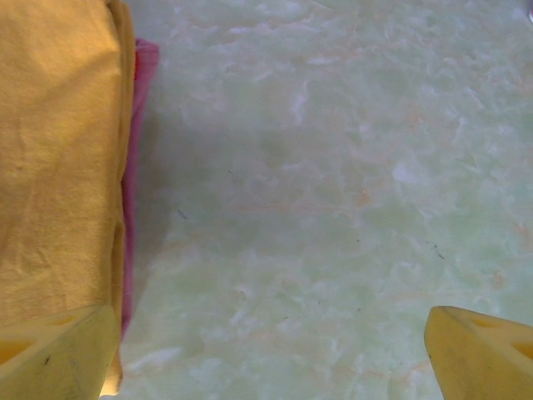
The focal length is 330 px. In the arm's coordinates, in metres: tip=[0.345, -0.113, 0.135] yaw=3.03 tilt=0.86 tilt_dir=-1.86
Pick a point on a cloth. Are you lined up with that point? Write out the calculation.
Cloth: pixel (67, 52)
Where the gripper would land if it went straight down: (232, 307)
Gap right in the image ≈ -0.091 m
Gap up in the image ≈ 0.112 m
Image right, in the arm's axes = (cos(yaw), sin(yaw)) = (cos(3.03), sin(3.03)) = (-0.994, 0.111)
Image up, in the arm's axes = (-sin(yaw), cos(yaw)) = (-0.111, -0.994)
Move = gap right × image right + gap up × image up = -0.091 × (-0.994, 0.111) + 0.112 × (-0.111, -0.994) = (0.078, -0.121) m
Goal = tip + move = (0.345, -0.113) + (0.078, -0.121) = (0.423, -0.234) m
Length of the move = √(0.078² + (-0.121)²) = 0.144 m
Lined up (within 0.02 m)? 0.144 ≥ 0.02, so no
